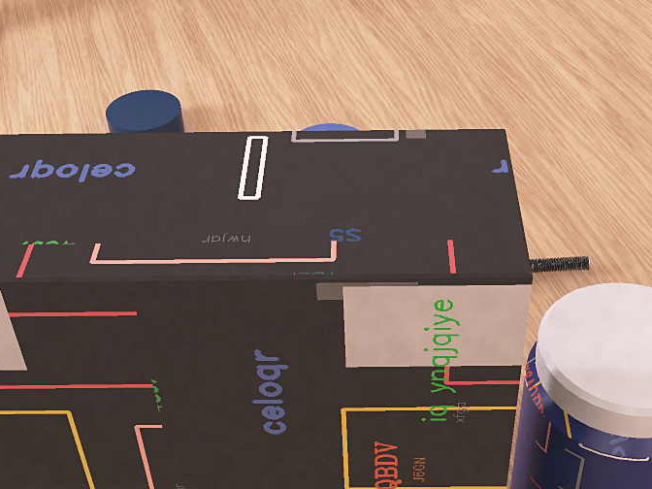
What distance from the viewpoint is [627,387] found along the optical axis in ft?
1.097

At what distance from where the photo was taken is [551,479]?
36.5cm

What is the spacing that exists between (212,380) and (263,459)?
0.034 metres

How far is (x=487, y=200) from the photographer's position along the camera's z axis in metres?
0.256

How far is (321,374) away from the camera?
258 millimetres

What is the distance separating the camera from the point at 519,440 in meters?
0.385

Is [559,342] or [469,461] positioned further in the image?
[559,342]

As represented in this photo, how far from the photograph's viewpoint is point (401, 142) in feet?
0.910

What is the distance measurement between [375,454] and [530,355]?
0.114 meters

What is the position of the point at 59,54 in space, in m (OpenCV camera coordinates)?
(-0.194, -0.138, 0.744)

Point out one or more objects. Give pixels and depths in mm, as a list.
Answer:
- jar (619,393): 332 mm
- cylinder (145,113): 643 mm

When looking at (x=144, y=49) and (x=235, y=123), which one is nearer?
(x=235, y=123)

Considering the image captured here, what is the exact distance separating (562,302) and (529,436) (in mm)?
51

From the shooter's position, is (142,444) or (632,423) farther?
(632,423)

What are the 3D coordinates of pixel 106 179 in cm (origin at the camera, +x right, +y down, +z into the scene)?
(-5.8, -1.7, 26.9)

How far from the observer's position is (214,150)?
277mm

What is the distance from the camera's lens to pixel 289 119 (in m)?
0.668

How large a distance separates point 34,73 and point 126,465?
19.68 inches
